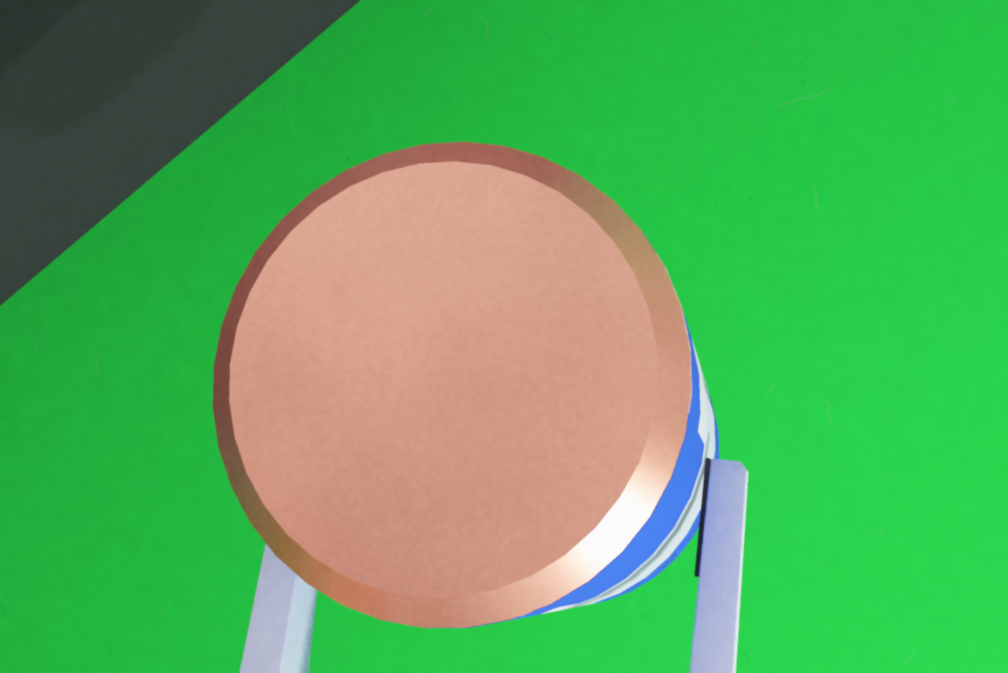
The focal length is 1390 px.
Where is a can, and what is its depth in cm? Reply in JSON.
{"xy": [463, 392], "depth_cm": 18.2}
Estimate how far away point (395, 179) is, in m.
0.19
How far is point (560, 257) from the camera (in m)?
0.18
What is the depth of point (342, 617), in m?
0.47
